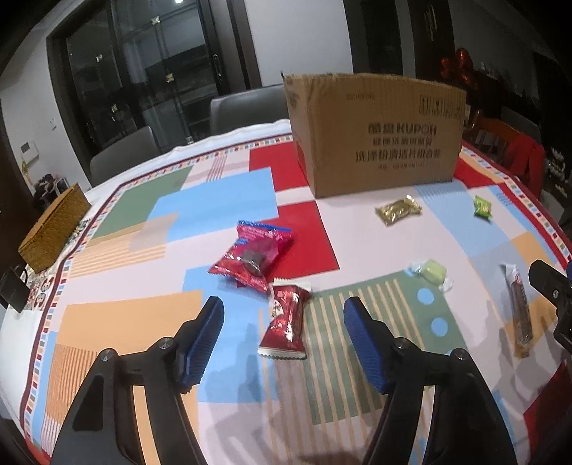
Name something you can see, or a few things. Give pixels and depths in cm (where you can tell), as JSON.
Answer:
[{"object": "green packet", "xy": [482, 206]}, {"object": "gold packet", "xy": [397, 211], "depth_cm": 23.0}, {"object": "bigger red pouch", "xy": [252, 255], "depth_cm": 19.5}, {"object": "pale green sweet", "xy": [432, 273], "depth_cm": 16.4}]

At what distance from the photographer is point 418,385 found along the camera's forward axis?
5.0cm

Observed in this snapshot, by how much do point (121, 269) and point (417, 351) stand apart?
0.334m

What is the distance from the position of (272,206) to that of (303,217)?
0.049 metres

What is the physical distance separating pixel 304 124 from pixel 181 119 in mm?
1485

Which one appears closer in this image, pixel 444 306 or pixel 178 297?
pixel 444 306

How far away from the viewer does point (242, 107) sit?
0.795 m

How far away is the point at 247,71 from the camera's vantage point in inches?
40.37

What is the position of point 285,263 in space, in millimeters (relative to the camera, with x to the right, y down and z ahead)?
(2, 19, 213)

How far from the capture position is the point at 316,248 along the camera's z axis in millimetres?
220

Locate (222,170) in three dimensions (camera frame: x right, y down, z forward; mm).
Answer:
(-118, -143, 402)

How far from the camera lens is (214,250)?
0.792 feet

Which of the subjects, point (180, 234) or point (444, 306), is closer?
point (444, 306)

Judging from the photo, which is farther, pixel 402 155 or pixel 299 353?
pixel 402 155

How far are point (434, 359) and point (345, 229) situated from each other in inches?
7.12

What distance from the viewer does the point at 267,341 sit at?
0.150 meters

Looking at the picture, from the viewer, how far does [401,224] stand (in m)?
0.224

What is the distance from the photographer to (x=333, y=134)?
210mm
